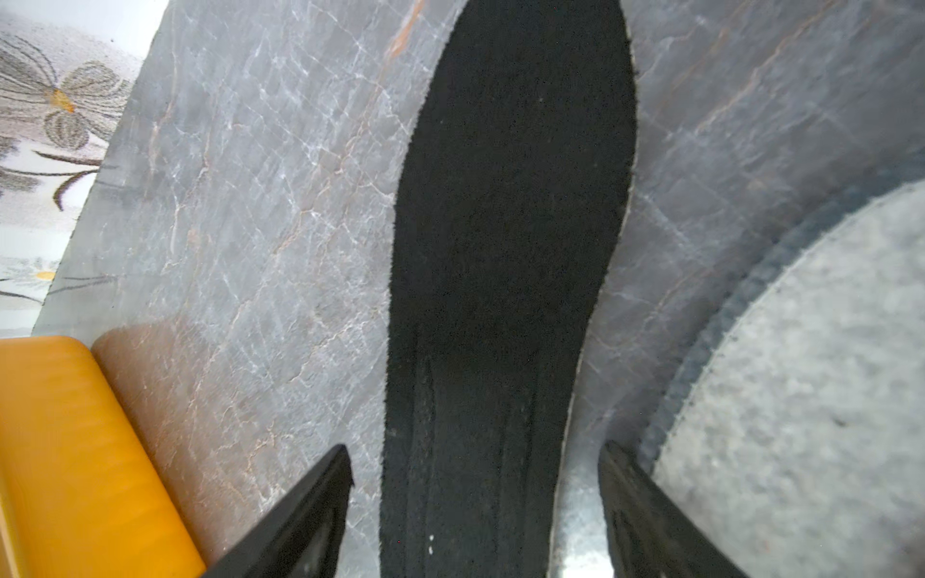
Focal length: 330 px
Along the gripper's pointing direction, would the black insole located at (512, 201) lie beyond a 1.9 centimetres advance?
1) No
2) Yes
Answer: 2
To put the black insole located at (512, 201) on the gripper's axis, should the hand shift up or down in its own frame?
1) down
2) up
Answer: 2
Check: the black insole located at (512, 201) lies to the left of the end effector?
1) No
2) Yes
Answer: 1
